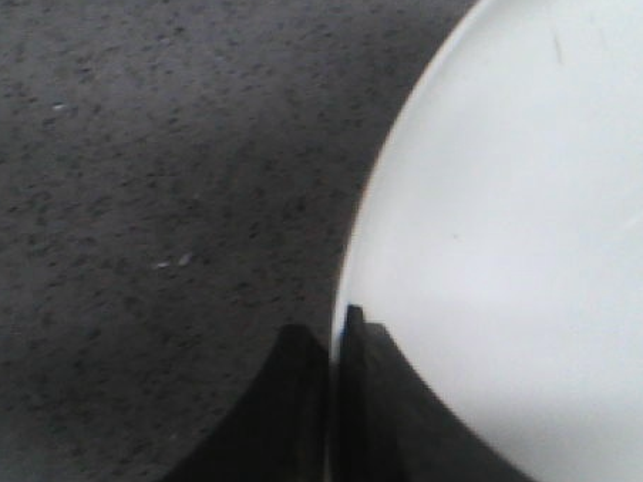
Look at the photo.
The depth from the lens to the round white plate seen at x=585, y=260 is 6.1 inches.
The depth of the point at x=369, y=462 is 3.4 inches.
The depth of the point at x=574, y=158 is 6.0 inches.
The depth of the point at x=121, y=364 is 8.8 inches.
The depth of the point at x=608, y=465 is 6.2 inches.
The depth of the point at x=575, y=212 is 6.0 inches.
